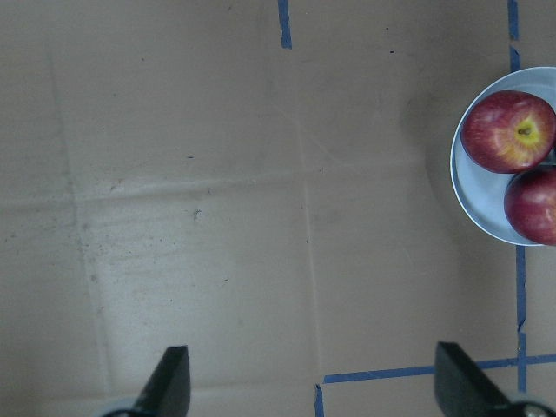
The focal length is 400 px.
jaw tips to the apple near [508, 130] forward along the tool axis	8.4 in
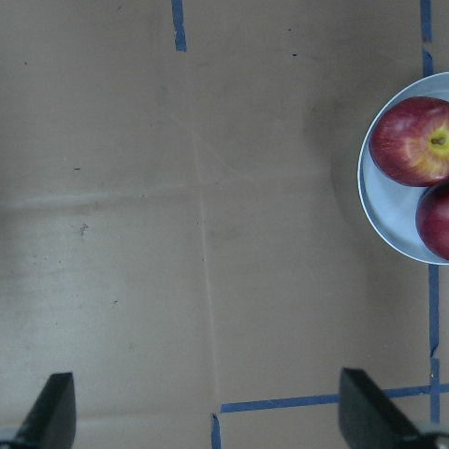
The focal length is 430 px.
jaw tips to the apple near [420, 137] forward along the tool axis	8.4 in
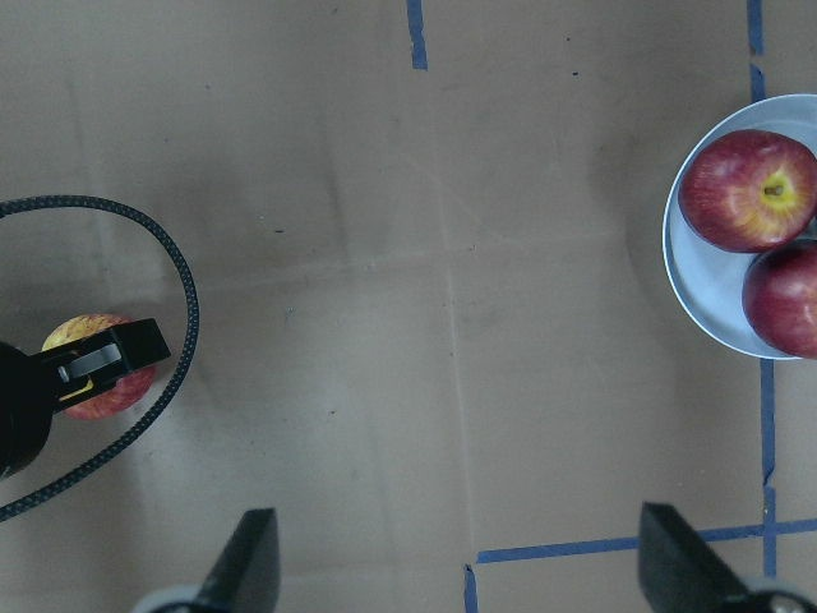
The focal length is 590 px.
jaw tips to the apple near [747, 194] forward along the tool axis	8.3 in
